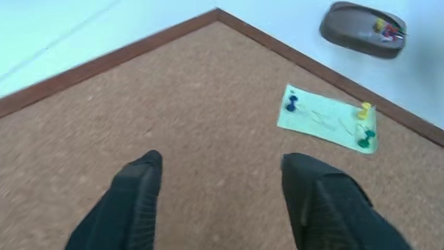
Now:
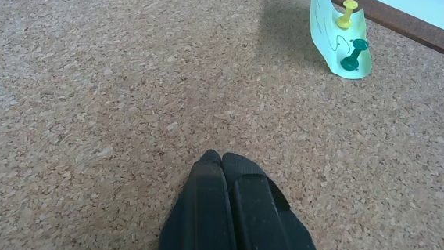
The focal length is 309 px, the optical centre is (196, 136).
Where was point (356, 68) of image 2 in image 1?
[368, 146]
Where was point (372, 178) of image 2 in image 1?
hidden
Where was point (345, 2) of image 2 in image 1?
[363, 104]
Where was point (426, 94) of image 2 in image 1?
[413, 167]
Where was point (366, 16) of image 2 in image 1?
[378, 111]
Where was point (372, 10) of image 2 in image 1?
[383, 107]
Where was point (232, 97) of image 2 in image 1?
hidden
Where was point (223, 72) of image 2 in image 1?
[283, 142]
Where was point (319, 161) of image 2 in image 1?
hidden
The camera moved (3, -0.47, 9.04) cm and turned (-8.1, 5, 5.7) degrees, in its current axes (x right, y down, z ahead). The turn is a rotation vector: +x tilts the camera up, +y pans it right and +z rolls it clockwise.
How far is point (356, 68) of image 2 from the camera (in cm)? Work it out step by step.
Match in image 1: (368, 146)
Lens distortion: small
Corrected for the turn = (368, 146) rotated by (8.1, -5, -5.7) degrees = (334, 87)
Disparity in x = 334 - 356 = -22 px
Pixels from centre = 334 - 196 = 138 px
Depth = (focal length * move right - pixels from centre * move ahead) / disparity = (309 * 3 - 138 * 9.04) / (-22) = (927 - 1247.52) / (-22) = -320.52 / (-22) = 14.6 cm
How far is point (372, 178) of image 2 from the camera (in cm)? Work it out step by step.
Match in image 1: hidden, so can't triangulate
Depth: about 11.0 cm
